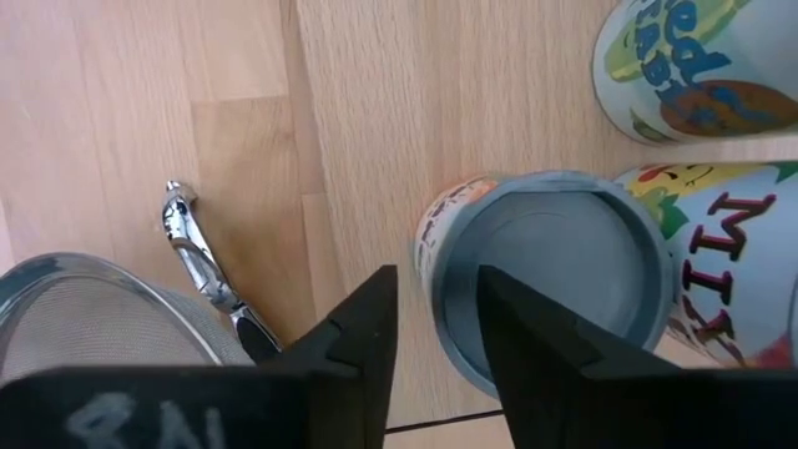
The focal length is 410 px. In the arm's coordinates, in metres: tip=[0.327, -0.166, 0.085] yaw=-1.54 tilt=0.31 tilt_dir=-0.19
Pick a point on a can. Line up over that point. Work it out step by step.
Can: at (718, 205)
Where the gripper would land: (435, 293)
Gap right in the picture ≈ 0.073 m
Gap up in the picture ≈ 0.024 m
Picture right, in the arm's axes = (cos(yaw), sin(yaw)) = (cos(-1.54), sin(-1.54)) = (0.031, -1.000)
Picture up, in the arm's axes = (-sin(yaw), cos(yaw)) = (1.000, 0.031)
Move = gap right × picture right + gap up × picture up = 0.073 × (0.031, -1.000) + 0.024 × (1.000, 0.031) = (0.026, -0.072) m
New position = tip + move = (0.327, -0.166) + (0.026, -0.072) = (0.353, -0.238) m
Distance to move = √(0.026² + (-0.072)²) = 0.077 m
Lined up to begin with (within 0.02 m)? 0.077 ≥ 0.02, so no
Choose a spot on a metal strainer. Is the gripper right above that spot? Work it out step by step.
Metal strainer: at (84, 316)
Where the gripper would land: (435, 293)
Gap right in the picture ≈ -0.126 m
Gap up in the picture ≈ -0.018 m
Picture right, in the arm's axes = (cos(yaw), sin(yaw)) = (cos(-1.54), sin(-1.54)) = (0.031, -1.000)
Picture up, in the arm's axes = (-sin(yaw), cos(yaw)) = (1.000, 0.031)
Move = gap right × picture right + gap up × picture up = -0.126 × (0.031, -1.000) + (-0.018) × (1.000, 0.031) = (-0.022, 0.125) m
New position = tip + move = (0.327, -0.166) + (-0.022, 0.125) = (0.305, -0.041) m
Distance to move = √((-0.022)² + 0.125²) = 0.127 m
Lined up (within 0.02 m)? 0.127 ≥ 0.02, so no
